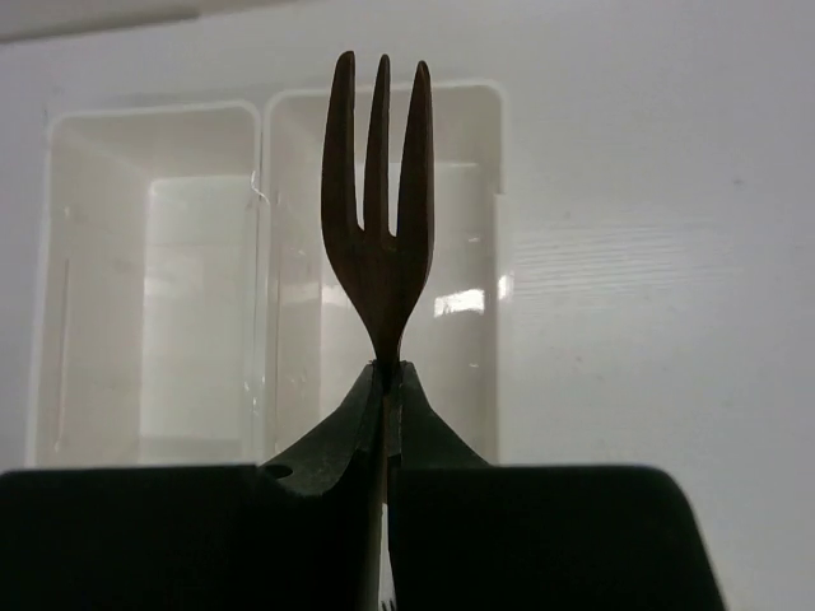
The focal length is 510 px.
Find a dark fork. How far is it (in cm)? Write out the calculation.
Pixel: (380, 267)
Edge pixels: (322, 221), (432, 221)
Size in pixels = 432 - 322 = 110 px
True size ~ 3.0 cm
Distance = focal length * true size / size in pixels = 510 * 3.0 / 110 = 13.9 cm
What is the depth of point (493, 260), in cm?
37.0
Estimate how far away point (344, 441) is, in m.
0.088
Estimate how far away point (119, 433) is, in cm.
37.9
